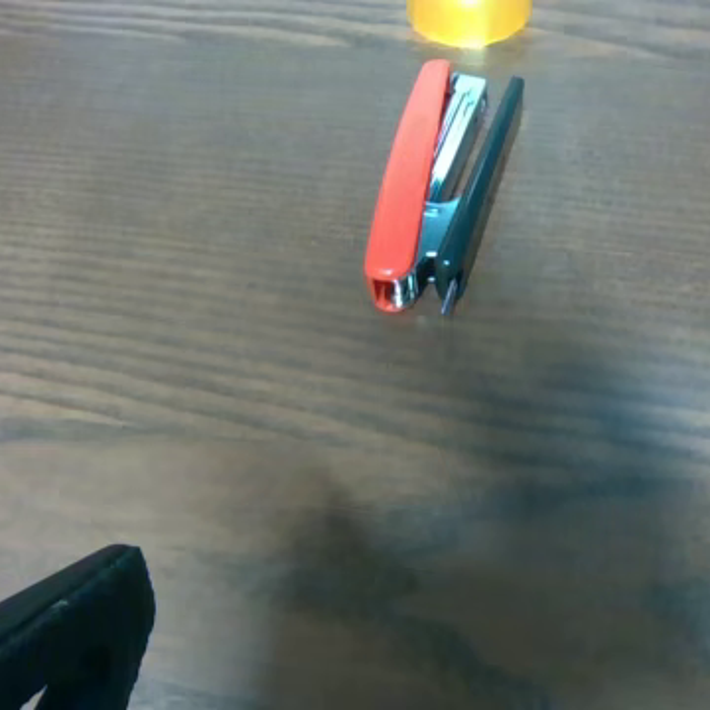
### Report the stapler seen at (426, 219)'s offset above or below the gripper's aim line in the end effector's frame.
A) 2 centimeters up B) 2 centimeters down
A

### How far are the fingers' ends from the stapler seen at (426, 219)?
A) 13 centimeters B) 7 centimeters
A

